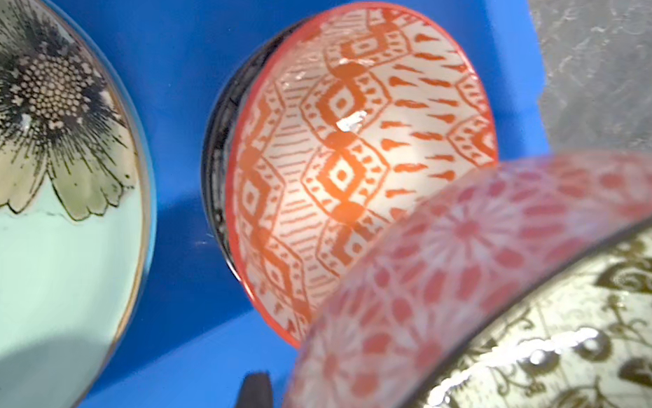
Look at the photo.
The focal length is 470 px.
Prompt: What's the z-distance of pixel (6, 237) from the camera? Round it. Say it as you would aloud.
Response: Seven inches

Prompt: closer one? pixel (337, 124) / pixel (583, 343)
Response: Pixel (583, 343)

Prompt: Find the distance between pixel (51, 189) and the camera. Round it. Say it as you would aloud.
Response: Seven inches

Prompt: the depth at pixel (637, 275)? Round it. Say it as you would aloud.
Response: Five inches

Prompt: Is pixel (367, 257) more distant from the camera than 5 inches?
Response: No

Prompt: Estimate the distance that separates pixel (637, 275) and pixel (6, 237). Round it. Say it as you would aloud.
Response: Eight inches

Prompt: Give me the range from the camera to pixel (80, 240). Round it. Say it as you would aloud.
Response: Seven inches

